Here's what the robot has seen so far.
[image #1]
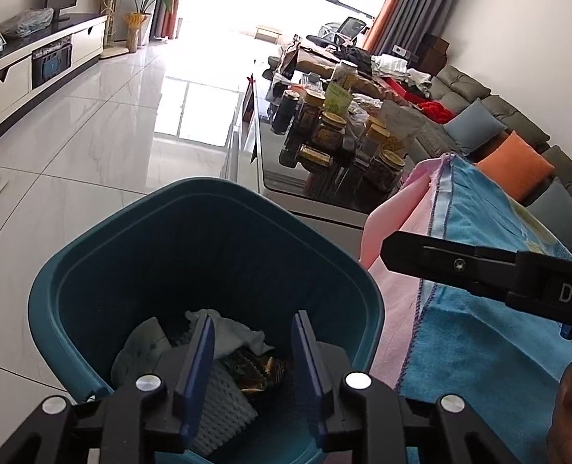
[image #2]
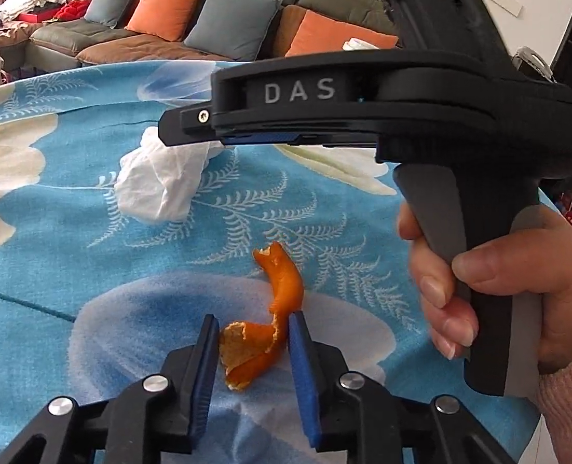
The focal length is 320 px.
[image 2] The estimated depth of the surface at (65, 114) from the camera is 19.4 cm.
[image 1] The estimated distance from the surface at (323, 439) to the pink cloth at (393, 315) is 17.0 cm.
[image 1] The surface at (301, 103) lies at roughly 99.9 cm from the camera.
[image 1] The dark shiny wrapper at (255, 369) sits 27.5 cm from the camera.
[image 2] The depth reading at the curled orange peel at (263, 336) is 12.6 cm.
